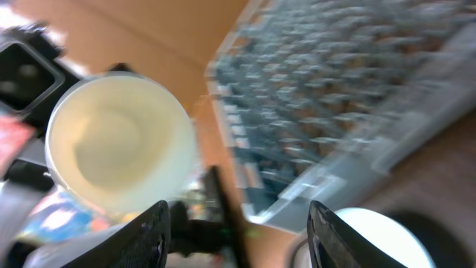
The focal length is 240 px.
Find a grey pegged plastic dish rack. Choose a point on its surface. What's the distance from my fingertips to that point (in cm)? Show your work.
Where the fingertips would meet: at (235, 221), depth ≈ 9.5 cm
Grey pegged plastic dish rack: at (336, 97), depth ≈ 40.7 cm
Ahead = object depth − fingertip depth = 40.7 − 9.5 = 31.2 cm
Right of the fingertips ≈ 17.0 cm
Down from the fingertips ≈ -9.5 cm
Distance = √(ahead² + right² + down²) = √(31.2² + 17.0² + (-9.5)²) = 36.8 cm
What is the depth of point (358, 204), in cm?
32.0
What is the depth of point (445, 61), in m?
0.222
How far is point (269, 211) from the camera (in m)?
0.319
